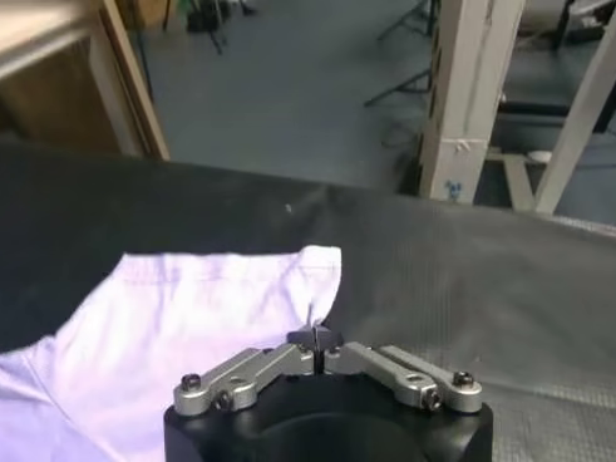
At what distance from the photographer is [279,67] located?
2.627 metres

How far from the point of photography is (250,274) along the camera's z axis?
0.878 ft

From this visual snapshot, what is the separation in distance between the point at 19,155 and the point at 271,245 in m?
0.290

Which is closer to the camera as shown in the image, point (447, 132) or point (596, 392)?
point (596, 392)

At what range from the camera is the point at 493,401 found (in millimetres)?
204

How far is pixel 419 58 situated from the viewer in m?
2.593

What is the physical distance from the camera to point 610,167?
1668 mm

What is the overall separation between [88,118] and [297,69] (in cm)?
176.0

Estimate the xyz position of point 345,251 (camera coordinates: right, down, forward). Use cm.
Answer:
(2.5, 1.4, 28.1)

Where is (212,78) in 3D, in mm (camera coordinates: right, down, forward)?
(-594, -946, 2556)

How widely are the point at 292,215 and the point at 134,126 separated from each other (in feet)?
3.072

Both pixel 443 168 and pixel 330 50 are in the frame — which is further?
pixel 330 50

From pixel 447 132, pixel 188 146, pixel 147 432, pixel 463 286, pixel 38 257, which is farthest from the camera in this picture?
pixel 188 146

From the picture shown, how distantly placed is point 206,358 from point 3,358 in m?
0.109

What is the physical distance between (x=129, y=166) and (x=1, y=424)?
0.232m

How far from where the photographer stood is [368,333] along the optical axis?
0.234 metres

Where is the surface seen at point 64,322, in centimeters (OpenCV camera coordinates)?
(-15.1, 5.6, 24.8)

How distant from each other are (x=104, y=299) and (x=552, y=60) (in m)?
2.912

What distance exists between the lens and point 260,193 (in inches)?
13.06

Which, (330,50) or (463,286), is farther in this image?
(330,50)

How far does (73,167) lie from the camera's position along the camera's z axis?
0.372m

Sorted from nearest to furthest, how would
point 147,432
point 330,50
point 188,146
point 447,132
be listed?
point 147,432 < point 447,132 < point 188,146 < point 330,50

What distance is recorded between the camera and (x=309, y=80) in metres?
2.442
